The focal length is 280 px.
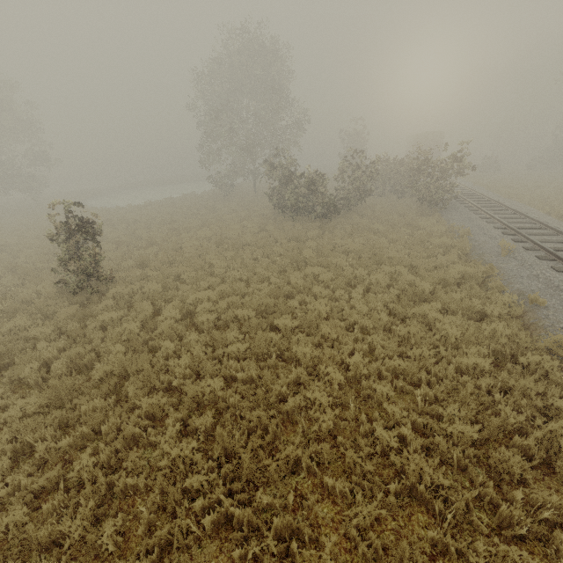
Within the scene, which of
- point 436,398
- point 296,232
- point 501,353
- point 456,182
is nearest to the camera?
point 436,398

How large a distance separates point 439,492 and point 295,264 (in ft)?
30.1

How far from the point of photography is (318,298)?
9359 millimetres

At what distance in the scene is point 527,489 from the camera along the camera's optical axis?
3.93 meters

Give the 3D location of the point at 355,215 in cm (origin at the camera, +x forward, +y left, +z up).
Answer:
(1830, -483, 426)

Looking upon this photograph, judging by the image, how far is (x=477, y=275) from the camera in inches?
380

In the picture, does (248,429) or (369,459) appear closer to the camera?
(369,459)

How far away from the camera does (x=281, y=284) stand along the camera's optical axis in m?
10.4

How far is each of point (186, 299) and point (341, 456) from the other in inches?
283

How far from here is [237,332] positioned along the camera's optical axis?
24.5 feet

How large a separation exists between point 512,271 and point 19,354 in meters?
15.2

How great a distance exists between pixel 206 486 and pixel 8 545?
8.12ft

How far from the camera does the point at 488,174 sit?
109ft

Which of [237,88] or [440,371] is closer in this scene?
[440,371]

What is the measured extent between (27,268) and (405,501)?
17.1m

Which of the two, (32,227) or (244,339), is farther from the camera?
(32,227)

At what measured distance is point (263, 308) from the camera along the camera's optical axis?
8.65 m

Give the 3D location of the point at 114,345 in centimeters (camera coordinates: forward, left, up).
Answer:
(755, 447, -171)

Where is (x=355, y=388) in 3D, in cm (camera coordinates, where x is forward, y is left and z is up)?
(615, -162, -234)

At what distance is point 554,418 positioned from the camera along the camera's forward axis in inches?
195

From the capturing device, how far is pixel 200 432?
17.4ft

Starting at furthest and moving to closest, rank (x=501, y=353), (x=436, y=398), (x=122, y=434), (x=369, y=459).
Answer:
(x=501, y=353)
(x=436, y=398)
(x=122, y=434)
(x=369, y=459)
